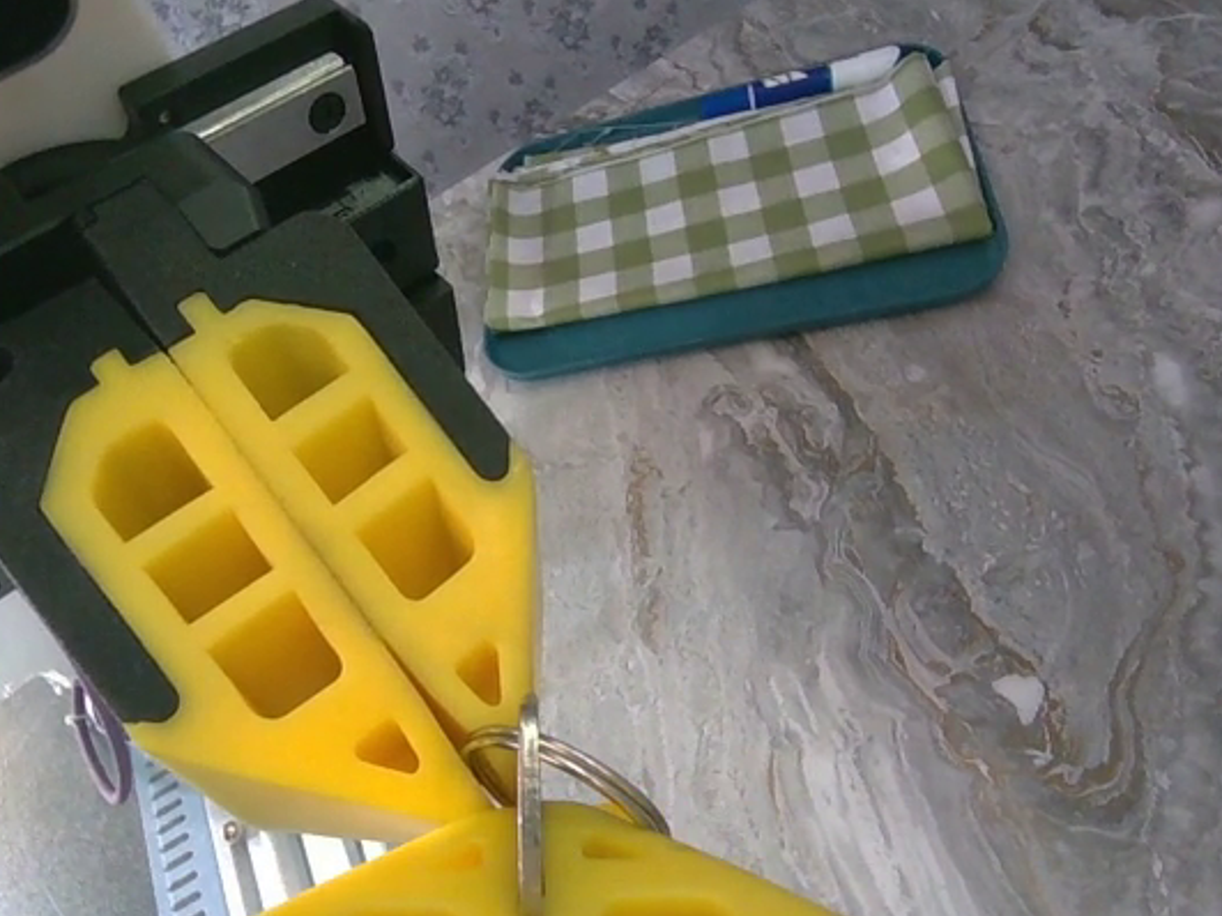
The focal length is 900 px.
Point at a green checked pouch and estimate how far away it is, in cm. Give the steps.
Pixel: (857, 176)
Endpoints: (491, 243), (968, 141)
Span in the image = √((968 - 491)² + (243 - 141)²) = 488 px
Physical span ≈ 30.1 cm
Distance = focal length · physical span / span in the image = 900 · 30.1 / 488 = 55.5 cm
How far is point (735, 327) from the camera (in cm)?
52.4
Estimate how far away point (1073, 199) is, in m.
0.499
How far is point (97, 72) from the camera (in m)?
0.114
